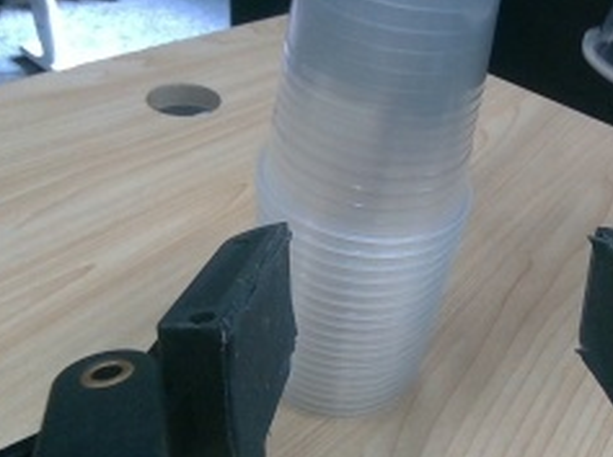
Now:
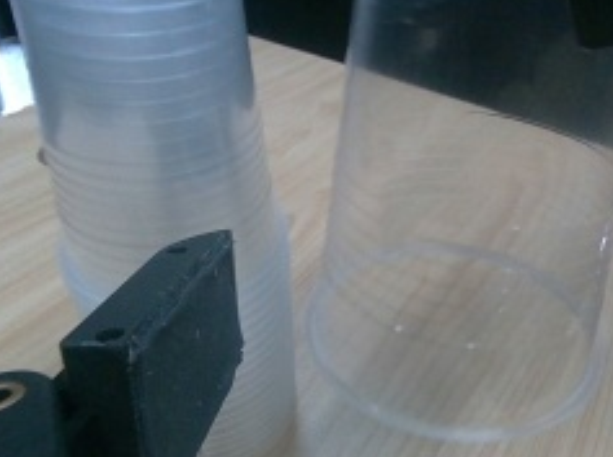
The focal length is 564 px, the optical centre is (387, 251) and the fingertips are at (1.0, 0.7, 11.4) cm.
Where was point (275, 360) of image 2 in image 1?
[424, 320]
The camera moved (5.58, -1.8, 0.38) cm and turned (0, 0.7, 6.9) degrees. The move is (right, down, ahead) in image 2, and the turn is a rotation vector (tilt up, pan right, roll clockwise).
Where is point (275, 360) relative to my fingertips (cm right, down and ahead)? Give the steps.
Match in image 1: (424, 320)
Lens distortion: small
With the camera's turn undone = (424, 320) rotated by (0, -0.7, -6.9) degrees = (425, 315)
Parallax in x = 425 - 275 = 150 px
Pixels from centre = 425 - 387 = 38 px
Depth = (focal length * move right - pixels from centre * move ahead) / parallax = (564 * 5.58 - 38 * 0.38) / 150 = (3147.12 - 14.44) / 150 = 3132.68 / 150 = 20.9 cm
Right of the camera = (x - centre x) * depth / focal length = (275 - 387) * 20.9 / 564 = -4.2 cm
Down from the camera = (y - centre y) * depth / focal length = (360 - 251) * 20.9 / 564 = 4.0 cm
From the fingertips = (right, down, depth) - fingertips = (-4.2, 4.0, 20.9) - (1.0, 0.7, 11.4) = (-5.2, 3.3, 9.5) cm
Between the fingers? no
